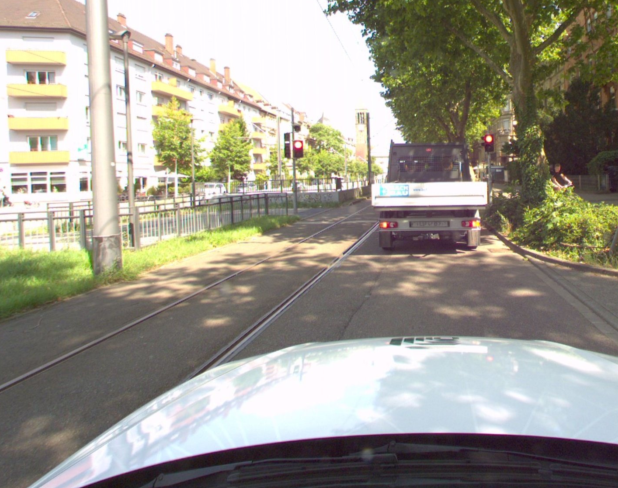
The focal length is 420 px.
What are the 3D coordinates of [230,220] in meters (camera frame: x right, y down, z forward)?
(-2.19, -0.76, 13.93)

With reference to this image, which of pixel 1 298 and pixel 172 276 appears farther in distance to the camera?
pixel 172 276

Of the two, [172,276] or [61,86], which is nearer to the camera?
[172,276]

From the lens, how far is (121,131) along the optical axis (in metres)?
49.3

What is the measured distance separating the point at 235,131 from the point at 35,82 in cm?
1752

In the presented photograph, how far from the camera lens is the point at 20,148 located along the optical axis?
43.6 meters

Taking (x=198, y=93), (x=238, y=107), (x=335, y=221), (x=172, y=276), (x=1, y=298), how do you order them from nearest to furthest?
(x=1, y=298)
(x=172, y=276)
(x=335, y=221)
(x=198, y=93)
(x=238, y=107)

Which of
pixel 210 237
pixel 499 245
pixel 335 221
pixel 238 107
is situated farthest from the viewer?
pixel 238 107

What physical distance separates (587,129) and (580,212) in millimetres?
19960

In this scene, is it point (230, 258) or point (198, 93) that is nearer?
point (230, 258)

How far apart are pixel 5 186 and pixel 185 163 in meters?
14.6

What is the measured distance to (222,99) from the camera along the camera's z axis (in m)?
70.1

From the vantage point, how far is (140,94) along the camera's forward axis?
5221cm

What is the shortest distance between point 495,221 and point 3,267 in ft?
33.6

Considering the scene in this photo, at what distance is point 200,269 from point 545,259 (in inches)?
231

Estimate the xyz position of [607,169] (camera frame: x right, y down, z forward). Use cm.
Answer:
(1655, -384, 2017)

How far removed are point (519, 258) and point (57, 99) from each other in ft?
150

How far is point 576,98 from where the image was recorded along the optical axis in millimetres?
23257

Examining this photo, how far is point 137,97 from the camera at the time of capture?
52944 mm

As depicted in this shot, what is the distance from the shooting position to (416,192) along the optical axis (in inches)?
293

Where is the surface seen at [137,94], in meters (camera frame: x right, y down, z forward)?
(-18.25, -16.64, 51.44)

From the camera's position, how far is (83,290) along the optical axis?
7027 mm

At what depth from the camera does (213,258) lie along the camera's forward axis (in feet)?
29.8
